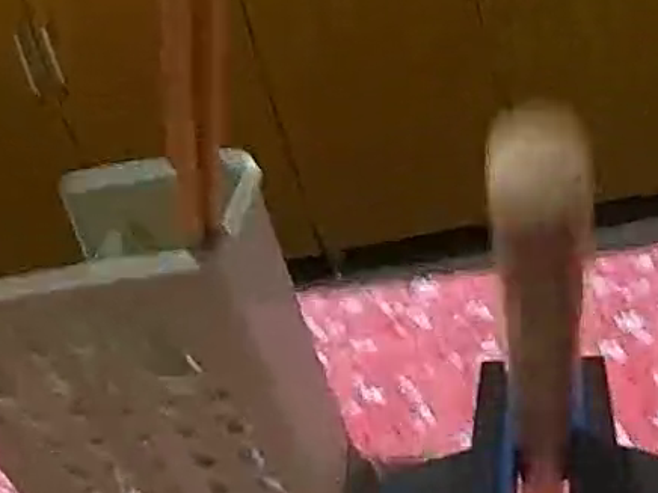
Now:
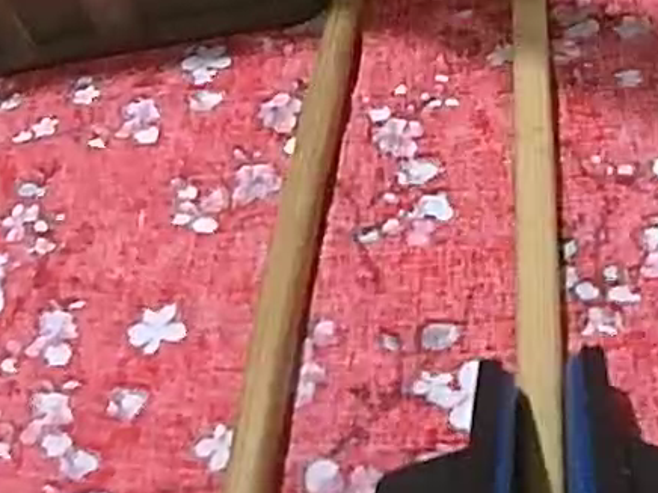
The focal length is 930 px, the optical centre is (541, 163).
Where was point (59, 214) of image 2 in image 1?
out of view
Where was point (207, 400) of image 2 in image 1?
out of view
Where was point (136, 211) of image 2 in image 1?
out of view
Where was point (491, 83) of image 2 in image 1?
out of view
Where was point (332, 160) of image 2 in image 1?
out of view
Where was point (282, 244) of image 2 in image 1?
out of view
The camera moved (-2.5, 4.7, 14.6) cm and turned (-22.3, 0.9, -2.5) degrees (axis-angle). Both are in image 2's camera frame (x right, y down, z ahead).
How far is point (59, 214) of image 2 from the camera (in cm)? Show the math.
Same point in image 1: out of view, so can't triangulate
Depth by eye ≈ 16.9 cm
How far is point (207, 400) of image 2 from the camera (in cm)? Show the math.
Same point in image 1: out of view, so can't triangulate
Depth by eye ≈ 13.8 cm
